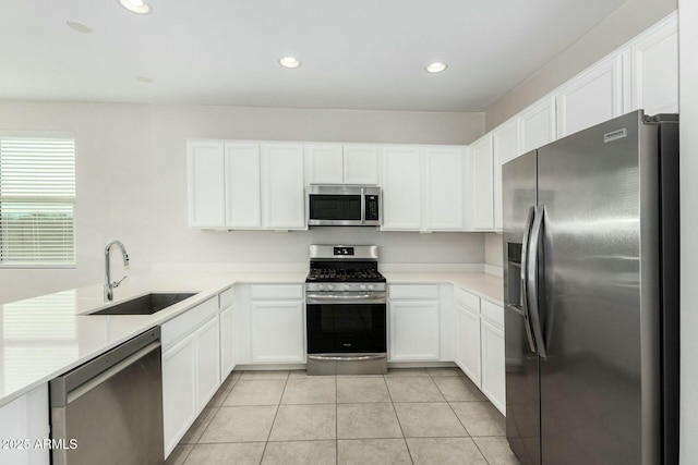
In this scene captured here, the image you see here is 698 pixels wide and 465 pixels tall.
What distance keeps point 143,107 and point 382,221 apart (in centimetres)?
286

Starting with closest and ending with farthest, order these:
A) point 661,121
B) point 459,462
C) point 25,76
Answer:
point 661,121 → point 459,462 → point 25,76

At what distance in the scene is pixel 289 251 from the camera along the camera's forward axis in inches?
141

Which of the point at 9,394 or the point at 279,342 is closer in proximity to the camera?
the point at 9,394

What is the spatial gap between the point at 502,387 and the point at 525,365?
61 centimetres

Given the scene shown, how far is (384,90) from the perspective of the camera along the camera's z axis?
312 cm

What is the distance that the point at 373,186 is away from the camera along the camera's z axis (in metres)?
3.20

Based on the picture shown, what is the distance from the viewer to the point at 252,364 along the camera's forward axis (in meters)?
3.05

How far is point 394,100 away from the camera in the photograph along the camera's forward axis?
3355mm

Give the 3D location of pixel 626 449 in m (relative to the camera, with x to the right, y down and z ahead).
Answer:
(0.92, 0.72, 1.07)

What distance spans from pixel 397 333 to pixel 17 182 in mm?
4284

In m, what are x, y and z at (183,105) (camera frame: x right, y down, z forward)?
(-1.79, -1.39, 3.50)

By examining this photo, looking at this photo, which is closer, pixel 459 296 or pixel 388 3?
pixel 388 3

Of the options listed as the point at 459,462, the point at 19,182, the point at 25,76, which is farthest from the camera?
the point at 19,182

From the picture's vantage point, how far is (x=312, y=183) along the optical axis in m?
3.21

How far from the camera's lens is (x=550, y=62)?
8.51 ft

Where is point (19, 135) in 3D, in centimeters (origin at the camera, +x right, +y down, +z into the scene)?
(-349, -103, 341)

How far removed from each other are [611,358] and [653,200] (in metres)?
0.55

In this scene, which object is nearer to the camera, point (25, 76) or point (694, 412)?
point (694, 412)

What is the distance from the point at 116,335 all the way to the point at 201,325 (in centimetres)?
88

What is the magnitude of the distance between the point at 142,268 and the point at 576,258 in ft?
12.7

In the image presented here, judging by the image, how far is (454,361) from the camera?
3012 mm

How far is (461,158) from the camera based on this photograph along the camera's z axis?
3.32m
